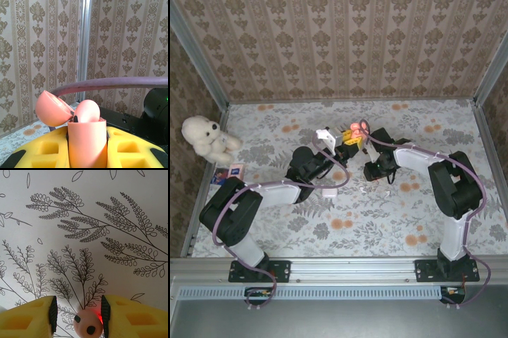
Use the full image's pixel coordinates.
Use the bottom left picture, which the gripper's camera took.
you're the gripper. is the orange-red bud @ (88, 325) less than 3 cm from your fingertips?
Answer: Yes.
